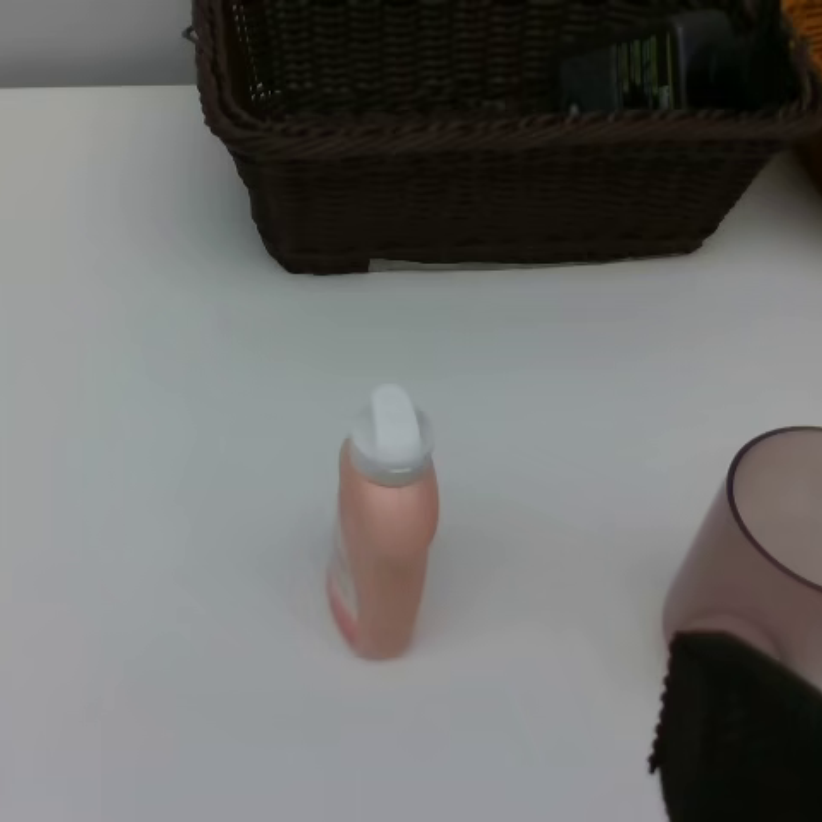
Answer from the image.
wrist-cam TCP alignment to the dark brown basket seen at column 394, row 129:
Right by 42 mm, up by 14 mm
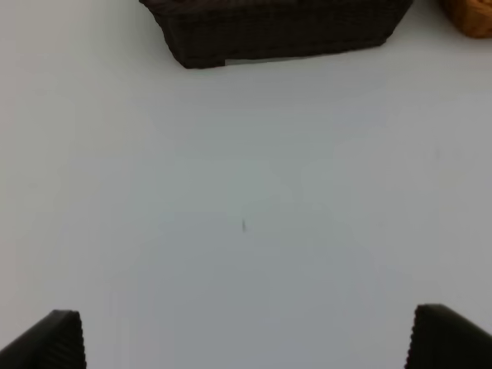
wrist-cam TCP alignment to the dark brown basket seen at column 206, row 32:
Left by 25 mm, up by 36 mm
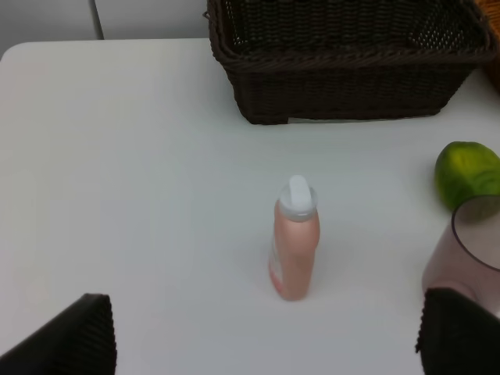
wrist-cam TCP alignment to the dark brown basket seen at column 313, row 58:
Right by 55 mm, up by 14 mm
